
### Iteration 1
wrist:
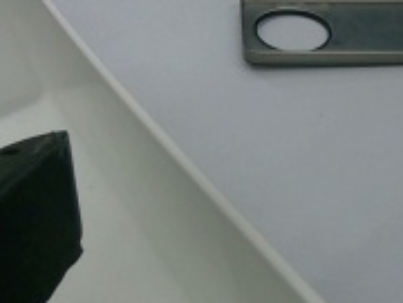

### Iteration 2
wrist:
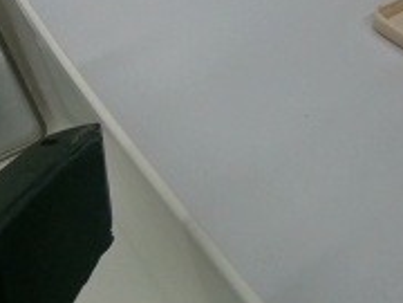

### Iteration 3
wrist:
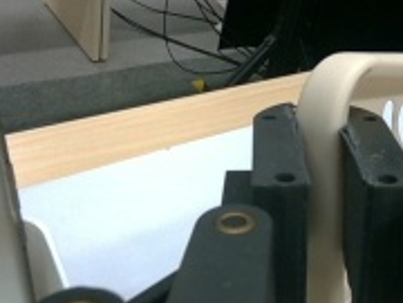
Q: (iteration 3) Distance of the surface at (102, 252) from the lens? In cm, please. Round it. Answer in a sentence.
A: The camera sees the surface at (102, 252) at a depth of 37 centimeters.
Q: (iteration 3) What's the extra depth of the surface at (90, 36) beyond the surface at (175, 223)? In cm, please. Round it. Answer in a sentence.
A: The extra depth of the surface at (90, 36) over the surface at (175, 223) is 142 centimeters.
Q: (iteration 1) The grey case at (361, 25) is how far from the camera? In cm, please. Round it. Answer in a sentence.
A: From where the picture was taken, the grey case at (361, 25) is about 33 centimeters away.
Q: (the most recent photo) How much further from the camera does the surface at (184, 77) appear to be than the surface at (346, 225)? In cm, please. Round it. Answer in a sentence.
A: Depth-wise, the surface at (184, 77) exceeds the surface at (346, 225) by 176 centimeters.
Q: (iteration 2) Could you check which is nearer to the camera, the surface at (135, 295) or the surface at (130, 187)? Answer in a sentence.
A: From the camera's viewpoint, the closer of the surface at (135, 295) and the surface at (130, 187) is the surface at (130, 187).
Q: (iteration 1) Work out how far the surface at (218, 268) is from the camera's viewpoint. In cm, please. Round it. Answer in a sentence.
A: The camera depth at the surface at (218, 268) is 15 centimeters.
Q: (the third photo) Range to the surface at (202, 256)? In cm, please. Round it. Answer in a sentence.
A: The camera is separated from the surface at (202, 256) by 7 centimeters.
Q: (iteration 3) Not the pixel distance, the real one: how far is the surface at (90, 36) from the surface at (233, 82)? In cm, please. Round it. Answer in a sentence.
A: Going straight from the surface at (90, 36) to the surface at (233, 82) covers 57 centimeters.
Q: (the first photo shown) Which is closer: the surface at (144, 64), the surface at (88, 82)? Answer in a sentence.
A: When the surface at (144, 64) and the surface at (88, 82) are compared by distance to the camera, the closer is the surface at (88, 82).
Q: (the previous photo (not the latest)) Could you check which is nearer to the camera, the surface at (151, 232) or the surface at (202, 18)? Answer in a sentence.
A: Of the surface at (202, 18) and the surface at (151, 232), the one nearer the lens is the surface at (151, 232).
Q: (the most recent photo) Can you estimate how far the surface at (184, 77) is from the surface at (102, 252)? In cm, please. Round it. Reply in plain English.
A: Straight-line distance, the surface at (102, 252) to the surface at (184, 77): 152 centimeters.
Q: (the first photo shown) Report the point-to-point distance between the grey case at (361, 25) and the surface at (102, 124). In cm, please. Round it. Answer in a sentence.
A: The 3D distance between the grey case at (361, 25) and the surface at (102, 124) comes to 22 centimeters.
